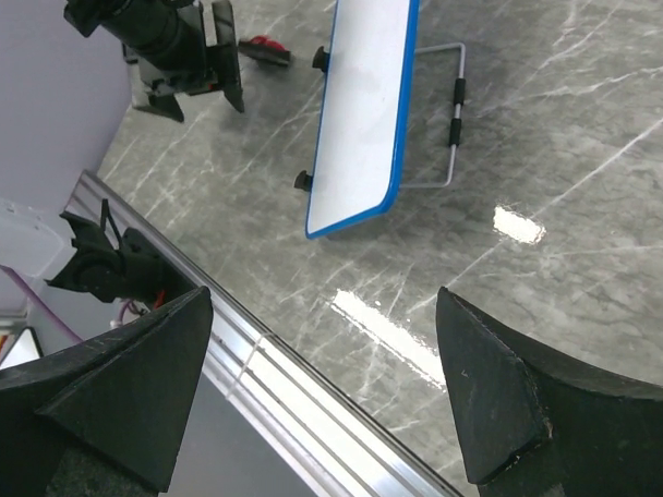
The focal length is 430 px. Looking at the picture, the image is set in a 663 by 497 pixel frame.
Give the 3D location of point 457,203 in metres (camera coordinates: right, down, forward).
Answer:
(0.120, -0.043, 0.405)

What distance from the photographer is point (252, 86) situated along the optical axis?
1.893 feet

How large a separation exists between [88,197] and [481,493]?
2.592 ft

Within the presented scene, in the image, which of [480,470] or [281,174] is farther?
[281,174]

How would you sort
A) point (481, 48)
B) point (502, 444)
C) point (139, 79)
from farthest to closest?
point (139, 79) > point (481, 48) > point (502, 444)

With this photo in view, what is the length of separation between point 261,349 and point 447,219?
0.831 ft

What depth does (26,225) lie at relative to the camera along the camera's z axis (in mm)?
418

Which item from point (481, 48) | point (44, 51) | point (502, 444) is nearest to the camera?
point (502, 444)

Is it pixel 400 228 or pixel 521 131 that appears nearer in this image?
pixel 521 131

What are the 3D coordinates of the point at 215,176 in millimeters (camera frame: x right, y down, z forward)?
(-158, -99, 584)

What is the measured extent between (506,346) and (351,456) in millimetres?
371

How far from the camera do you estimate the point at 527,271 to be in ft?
1.193

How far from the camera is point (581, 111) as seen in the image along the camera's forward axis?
0.363 m

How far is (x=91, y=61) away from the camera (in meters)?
0.676

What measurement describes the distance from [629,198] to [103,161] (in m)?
0.757

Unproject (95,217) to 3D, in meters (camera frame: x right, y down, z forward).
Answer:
(-0.393, -0.052, 0.713)

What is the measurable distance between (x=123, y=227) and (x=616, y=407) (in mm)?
712

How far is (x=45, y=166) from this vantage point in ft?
2.322

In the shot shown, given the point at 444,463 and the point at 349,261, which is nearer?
the point at 444,463

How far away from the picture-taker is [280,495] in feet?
1.467

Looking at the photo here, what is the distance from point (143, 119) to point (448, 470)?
659mm

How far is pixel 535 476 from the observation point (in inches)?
2.91

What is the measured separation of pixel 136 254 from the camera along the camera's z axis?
0.566 meters
